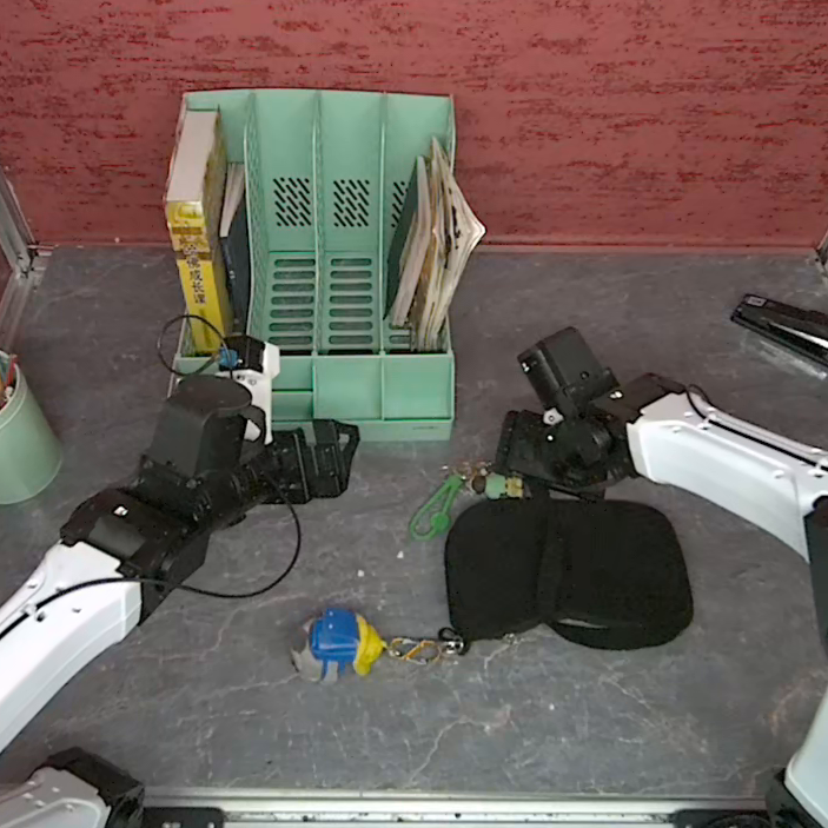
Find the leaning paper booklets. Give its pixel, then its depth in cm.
(446, 233), 94.9 cm
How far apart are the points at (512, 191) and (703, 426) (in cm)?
63.2
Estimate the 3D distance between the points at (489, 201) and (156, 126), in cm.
45.7
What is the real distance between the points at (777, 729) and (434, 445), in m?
0.454
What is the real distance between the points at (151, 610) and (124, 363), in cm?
57.3
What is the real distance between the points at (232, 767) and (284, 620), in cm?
14.5
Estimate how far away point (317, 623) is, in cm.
82.1
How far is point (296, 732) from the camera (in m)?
0.826
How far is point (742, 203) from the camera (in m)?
1.212
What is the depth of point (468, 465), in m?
1.007
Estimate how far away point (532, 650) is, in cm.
87.3
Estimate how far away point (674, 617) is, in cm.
87.9
